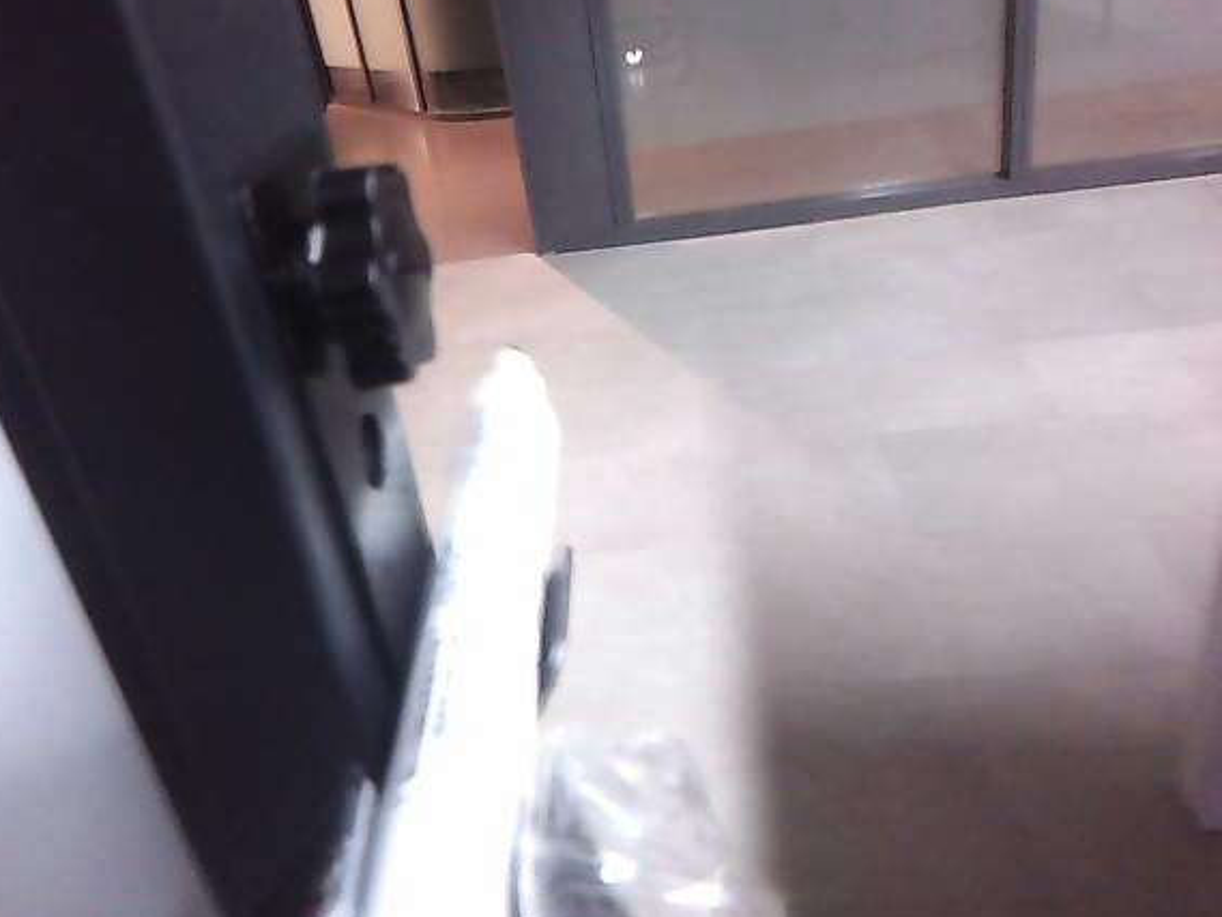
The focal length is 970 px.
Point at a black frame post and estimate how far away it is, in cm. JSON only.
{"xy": [127, 434], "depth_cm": 9.3}
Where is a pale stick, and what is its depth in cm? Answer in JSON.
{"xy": [488, 628], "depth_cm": 11.0}
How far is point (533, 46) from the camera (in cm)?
228.1
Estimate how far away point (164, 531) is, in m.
0.094
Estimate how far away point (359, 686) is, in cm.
10.1
